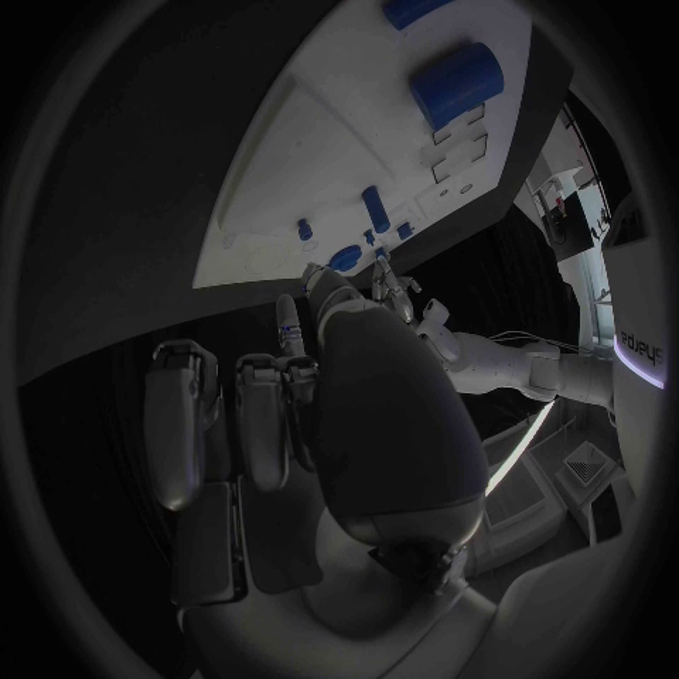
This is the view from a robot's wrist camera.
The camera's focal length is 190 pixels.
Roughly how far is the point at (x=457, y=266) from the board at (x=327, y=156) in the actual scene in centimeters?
About 123.4 cm
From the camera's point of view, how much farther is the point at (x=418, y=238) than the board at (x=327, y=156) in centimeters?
About 30.8 cm
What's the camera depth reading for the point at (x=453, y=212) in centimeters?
About 33.4 cm
